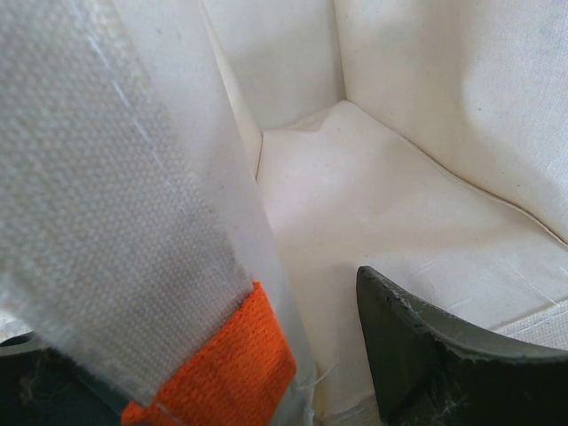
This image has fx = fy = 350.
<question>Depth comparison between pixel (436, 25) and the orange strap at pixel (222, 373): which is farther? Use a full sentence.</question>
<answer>Between pixel (436, 25) and the orange strap at pixel (222, 373), the greater distance from the camera belongs to pixel (436, 25).</answer>
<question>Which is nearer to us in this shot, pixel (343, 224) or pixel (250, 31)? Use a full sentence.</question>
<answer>The nearer to the camera, of pixel (343, 224) and pixel (250, 31), is pixel (343, 224).</answer>
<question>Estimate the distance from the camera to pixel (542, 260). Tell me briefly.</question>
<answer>The camera sees pixel (542, 260) at a depth of 134 mm.</answer>
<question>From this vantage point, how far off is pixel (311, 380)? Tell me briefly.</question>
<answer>Pixel (311, 380) sits 122 mm from the camera.</answer>
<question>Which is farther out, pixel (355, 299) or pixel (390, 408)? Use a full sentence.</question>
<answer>Of the pair pixel (355, 299) and pixel (390, 408), the one farther out is pixel (355, 299).</answer>
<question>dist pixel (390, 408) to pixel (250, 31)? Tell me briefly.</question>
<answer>As the crow flies, pixel (390, 408) to pixel (250, 31) is 230 mm.</answer>
